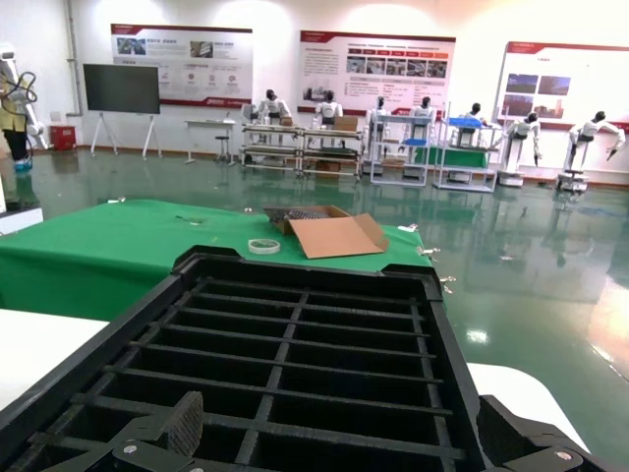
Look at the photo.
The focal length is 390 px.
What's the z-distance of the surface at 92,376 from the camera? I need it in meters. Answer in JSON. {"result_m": 0.321}
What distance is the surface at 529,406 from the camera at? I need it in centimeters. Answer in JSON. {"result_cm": 48.9}
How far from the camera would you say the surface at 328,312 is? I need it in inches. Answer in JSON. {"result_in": 18.2}
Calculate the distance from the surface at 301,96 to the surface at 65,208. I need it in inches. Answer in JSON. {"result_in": 170.9}
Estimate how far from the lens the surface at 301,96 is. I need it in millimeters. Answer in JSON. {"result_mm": 6962}
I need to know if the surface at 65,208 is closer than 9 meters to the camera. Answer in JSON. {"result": true}
